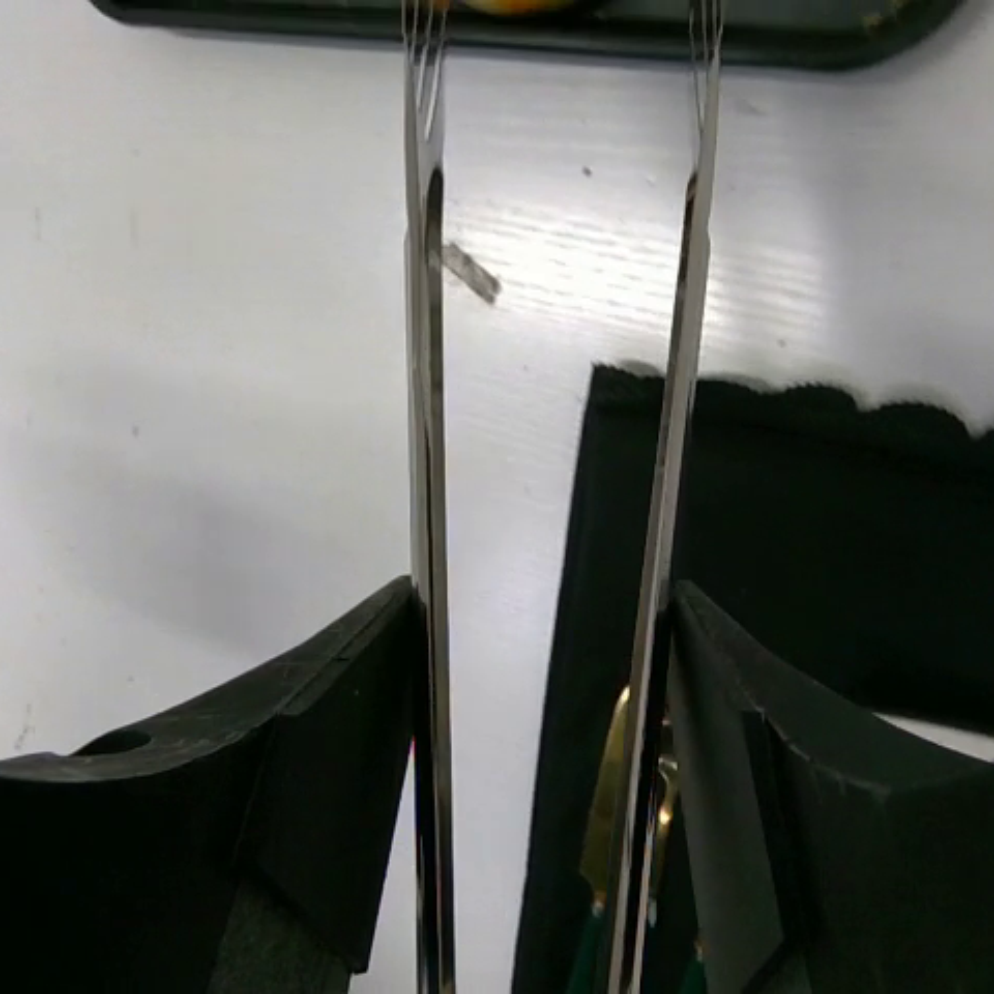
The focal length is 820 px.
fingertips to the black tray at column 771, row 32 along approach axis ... 0.184 m
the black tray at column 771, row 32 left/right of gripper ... Right
